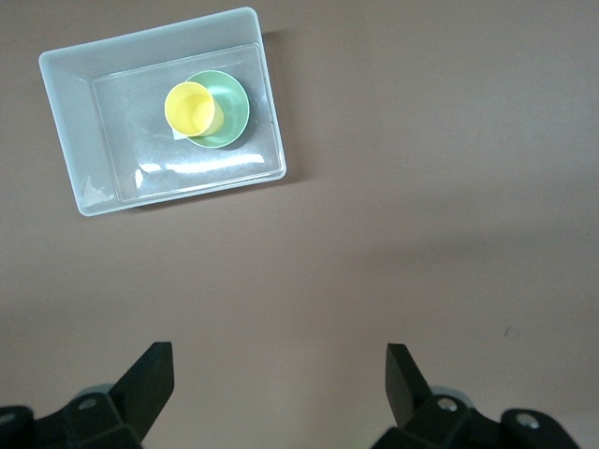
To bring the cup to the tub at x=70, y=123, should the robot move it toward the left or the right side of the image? left
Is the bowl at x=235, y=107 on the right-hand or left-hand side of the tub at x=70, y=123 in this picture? right
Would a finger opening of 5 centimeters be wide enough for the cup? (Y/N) N
